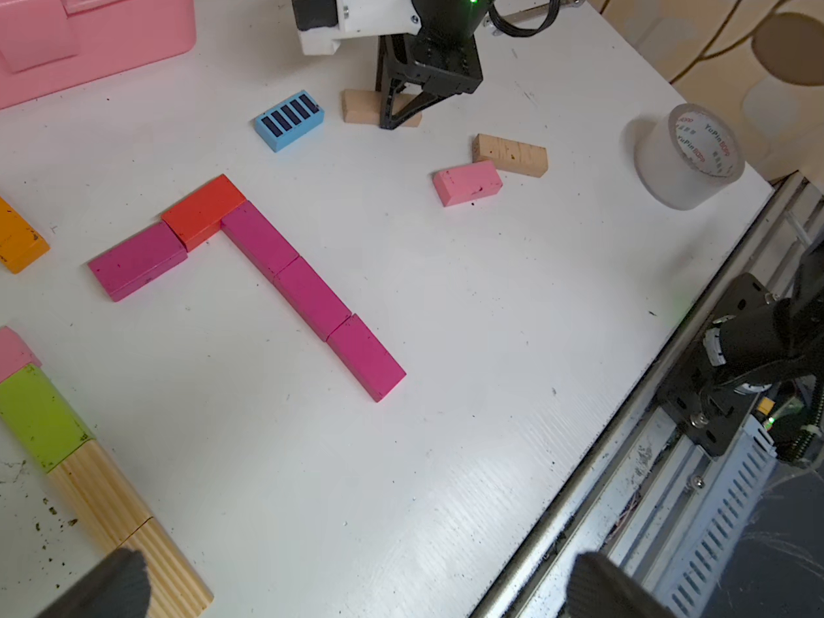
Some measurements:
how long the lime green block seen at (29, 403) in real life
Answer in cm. 5.9 centimeters
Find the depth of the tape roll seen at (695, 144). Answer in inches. 18.9 inches
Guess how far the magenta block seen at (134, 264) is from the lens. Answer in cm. 30.9 centimeters
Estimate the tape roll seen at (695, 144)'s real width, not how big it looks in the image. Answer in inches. 4.2 inches
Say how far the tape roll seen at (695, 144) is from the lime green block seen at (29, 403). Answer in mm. 652 millimeters
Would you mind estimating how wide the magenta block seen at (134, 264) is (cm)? 3.3 centimeters
